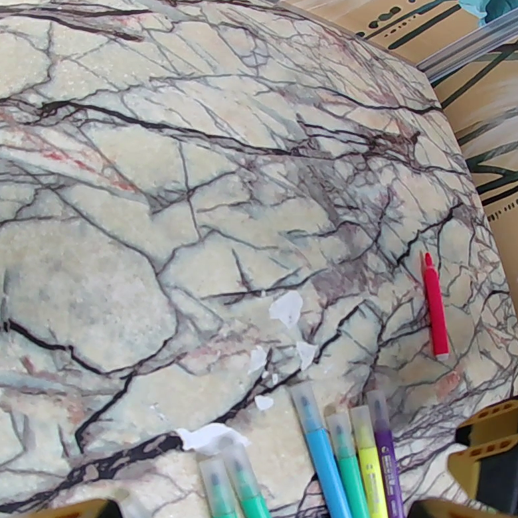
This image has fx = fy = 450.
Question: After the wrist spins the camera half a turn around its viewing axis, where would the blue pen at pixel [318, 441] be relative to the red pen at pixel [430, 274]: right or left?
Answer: Right

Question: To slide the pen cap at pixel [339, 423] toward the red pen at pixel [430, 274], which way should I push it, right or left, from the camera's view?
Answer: Right

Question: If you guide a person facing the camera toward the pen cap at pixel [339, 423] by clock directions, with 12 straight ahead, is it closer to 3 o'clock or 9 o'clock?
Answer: 9 o'clock

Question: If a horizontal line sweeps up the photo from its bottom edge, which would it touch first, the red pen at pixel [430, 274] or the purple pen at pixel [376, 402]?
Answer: The purple pen

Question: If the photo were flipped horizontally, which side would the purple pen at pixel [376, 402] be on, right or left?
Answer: Left

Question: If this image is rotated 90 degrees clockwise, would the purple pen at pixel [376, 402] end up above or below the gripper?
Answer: Below

